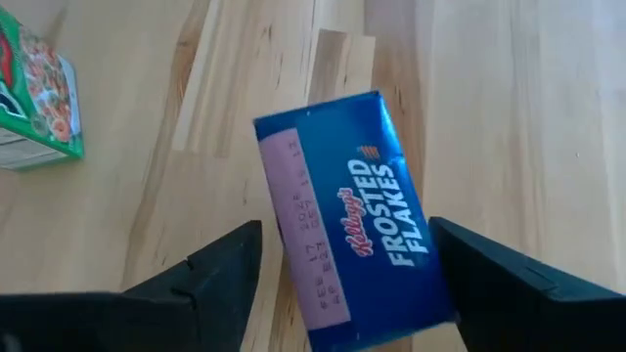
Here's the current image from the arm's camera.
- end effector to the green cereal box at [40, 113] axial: 8.6 cm
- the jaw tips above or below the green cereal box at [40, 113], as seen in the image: below
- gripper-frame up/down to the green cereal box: up: 2.6 cm
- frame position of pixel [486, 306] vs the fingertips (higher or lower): lower
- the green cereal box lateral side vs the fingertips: left
